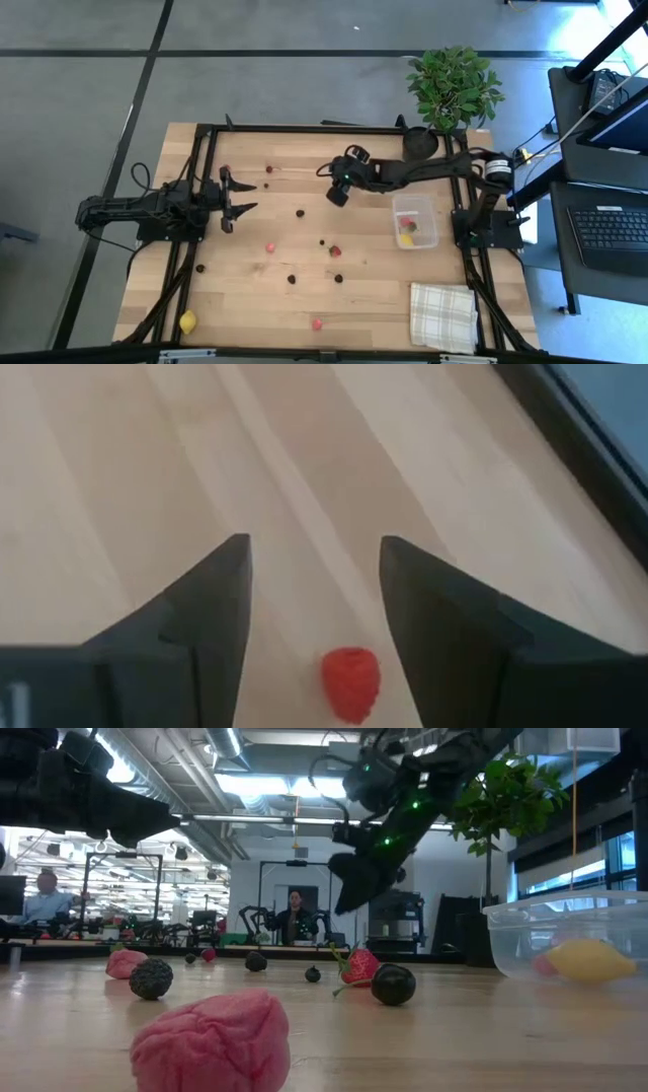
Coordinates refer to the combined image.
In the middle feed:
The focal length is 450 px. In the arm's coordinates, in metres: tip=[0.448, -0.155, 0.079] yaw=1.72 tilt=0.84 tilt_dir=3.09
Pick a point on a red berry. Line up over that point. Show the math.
Red berry: pixel (350, 685)
Spot straight below the gripper: (254, 627)
Offset right in the image ≈ 0.033 m
Offset up in the image ≈ -0.022 m
Image right, in the arm's axes = (cos(yaw), sin(yaw)) = (cos(1.72), sin(1.72)) = (-0.149, 0.989)
Image up, in the arm's axes = (-sin(yaw), cos(yaw)) = (-0.989, -0.149)
Move = offset right · image right + offset up · image up = 0.033 · (-0.149, 0.989) + (-0.022) · (-0.989, -0.149) = (0.017, 0.036) m
Target = tip + move = (0.448, -0.155) + (0.017, 0.036) = (0.465, -0.119) m
Length of the move = √(0.017² + 0.036²) = 0.040 m
Lined up before moving (within 0.02 m)? 0.040 ≥ 0.02, so no
